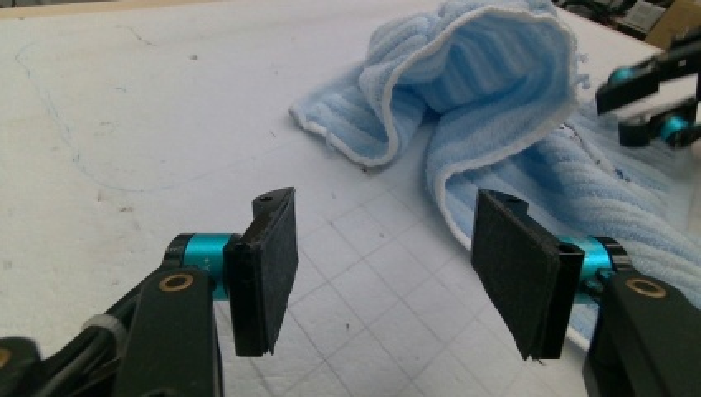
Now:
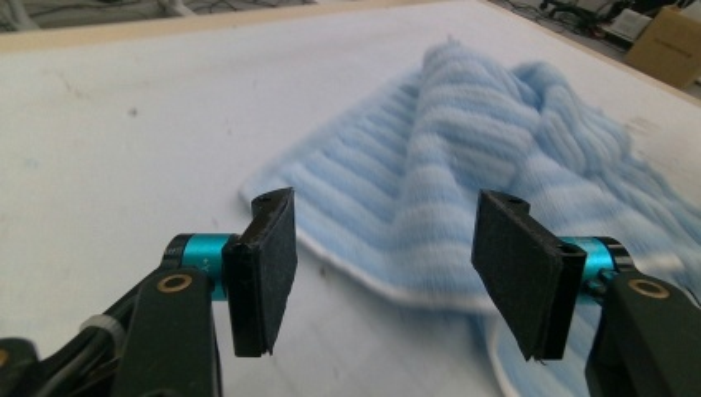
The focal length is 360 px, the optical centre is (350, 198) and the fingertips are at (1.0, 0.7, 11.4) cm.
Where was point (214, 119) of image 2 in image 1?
[261, 63]
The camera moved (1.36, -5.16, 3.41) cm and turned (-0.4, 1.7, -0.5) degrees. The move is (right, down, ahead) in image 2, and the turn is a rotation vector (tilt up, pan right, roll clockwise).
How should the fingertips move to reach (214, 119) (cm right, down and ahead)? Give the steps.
Match in image 1: (261, 63)
Lens distortion: small
Corrected for the turn = (261, 63) rotated by (0.4, -1.7, 0.5) degrees = (251, 58)
Parallax in y = 58 - 119 = -61 px
Pixels from centre = 58 - 198 = -140 px
Depth = (focal length · move down - pixels from centre · move ahead) / parallax = (360 · (-5.16) - (-140) · 3.41) / (-61) = (-1857.6 - (-477.4)) / (-61) = -1380.2 / (-61) = 22.6 cm
Right of the camera = (x - centre x) · depth / focal length = (214 - 350) · 22.6 / 360 = -8.5 cm
Down from the camera = (y - centre y) · depth / focal length = (119 - 198) · 22.6 / 360 = -5.0 cm
Offset = (right, down, depth) - fingertips = (-8.5, -5.0, 22.6) - (1.0, 0.7, 11.4) = (-9.5, -5.7, 11.2) cm
Between the fingers? no
